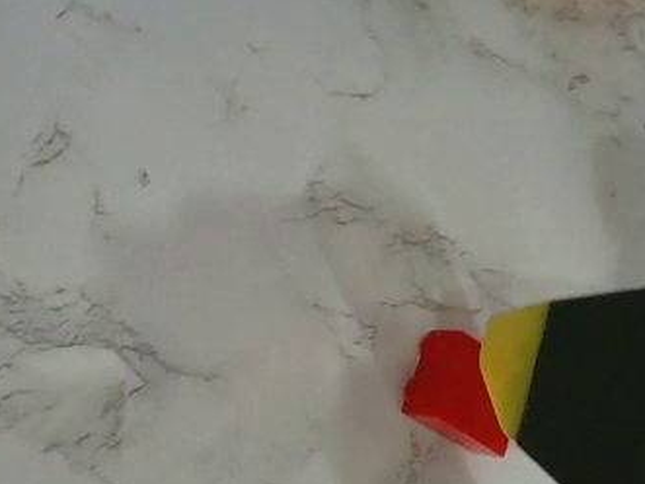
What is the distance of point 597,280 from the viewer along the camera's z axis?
330 millimetres

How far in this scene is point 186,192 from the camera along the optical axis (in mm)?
219

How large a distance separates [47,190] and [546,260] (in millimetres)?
198

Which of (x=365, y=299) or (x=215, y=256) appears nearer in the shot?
(x=215, y=256)

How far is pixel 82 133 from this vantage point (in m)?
0.203

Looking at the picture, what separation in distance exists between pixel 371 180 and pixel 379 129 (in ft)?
0.059

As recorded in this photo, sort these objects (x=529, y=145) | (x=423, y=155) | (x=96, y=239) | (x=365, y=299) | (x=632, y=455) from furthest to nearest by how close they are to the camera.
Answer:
(x=529, y=145) > (x=423, y=155) > (x=365, y=299) > (x=96, y=239) > (x=632, y=455)

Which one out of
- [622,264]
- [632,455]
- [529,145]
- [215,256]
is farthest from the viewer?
[622,264]

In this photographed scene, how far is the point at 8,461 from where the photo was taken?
183 millimetres

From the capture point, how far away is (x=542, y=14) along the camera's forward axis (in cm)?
32.1

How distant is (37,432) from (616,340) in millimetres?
141

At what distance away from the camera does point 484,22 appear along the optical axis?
0.986 ft

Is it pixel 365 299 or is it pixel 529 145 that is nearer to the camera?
pixel 365 299

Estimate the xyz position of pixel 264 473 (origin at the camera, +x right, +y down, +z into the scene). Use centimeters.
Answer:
(-1.8, 7.0, 22.6)

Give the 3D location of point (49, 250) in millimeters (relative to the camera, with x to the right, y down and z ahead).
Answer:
(-71, 2, 195)

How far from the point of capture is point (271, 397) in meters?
0.230

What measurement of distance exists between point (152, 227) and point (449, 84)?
130mm

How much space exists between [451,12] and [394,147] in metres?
0.060

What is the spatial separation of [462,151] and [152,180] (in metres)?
0.124

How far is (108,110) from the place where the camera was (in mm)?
208

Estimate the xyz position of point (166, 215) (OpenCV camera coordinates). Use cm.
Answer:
(-4.4, -0.7, 21.5)

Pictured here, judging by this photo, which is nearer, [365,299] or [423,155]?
[365,299]

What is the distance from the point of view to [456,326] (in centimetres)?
27.9
